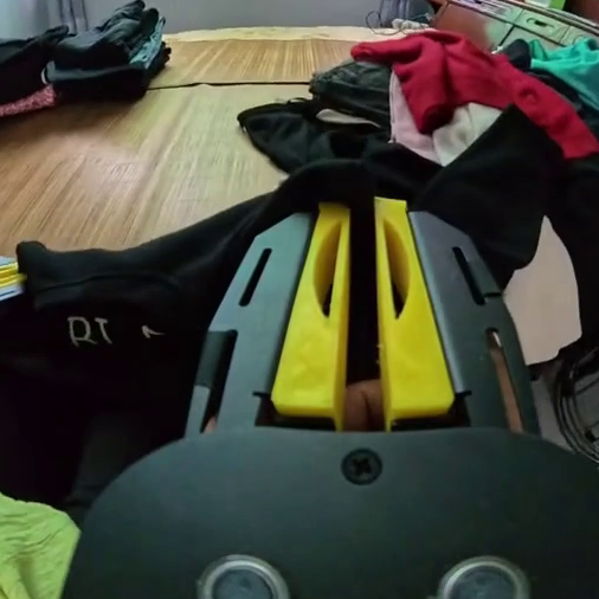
How far apart are the point at (x=288, y=109) and the point at (x=277, y=98) in real space, point to point? A rough figure will do. 18 cm.
Give me the depth of the point at (x=184, y=182). A rough figure will do. 67 cm.
Depth estimate for the point at (x=496, y=11), please. A rough figure will do. 102 cm.
distance camera the point at (x=425, y=133)
A rough figure will do. 60 cm.
camera to the point at (x=288, y=109) distance pls
A rough figure will do. 80 cm.
Between the point at (x=277, y=98) and the point at (x=598, y=239), which is nearer the lens? The point at (x=598, y=239).
how far away is the point at (x=133, y=206) from the camera in this shot
A rough figure will do. 63 cm.
